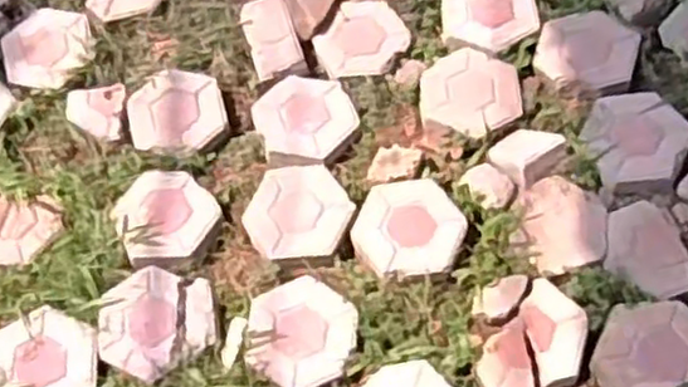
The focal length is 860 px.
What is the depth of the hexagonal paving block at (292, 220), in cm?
166.3
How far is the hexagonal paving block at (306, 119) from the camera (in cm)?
178.6
